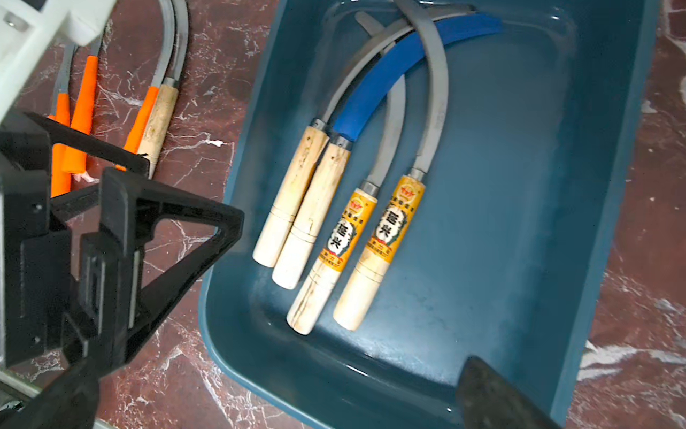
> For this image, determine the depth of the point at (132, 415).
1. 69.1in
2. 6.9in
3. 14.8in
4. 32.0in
3. 14.8in
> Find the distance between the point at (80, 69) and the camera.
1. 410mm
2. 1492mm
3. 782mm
1. 410mm
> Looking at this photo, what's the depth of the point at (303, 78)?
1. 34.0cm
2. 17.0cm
1. 34.0cm
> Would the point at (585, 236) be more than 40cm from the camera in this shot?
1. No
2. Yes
1. No
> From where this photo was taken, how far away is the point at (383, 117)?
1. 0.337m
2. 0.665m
1. 0.337m
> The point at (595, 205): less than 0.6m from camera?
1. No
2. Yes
2. Yes
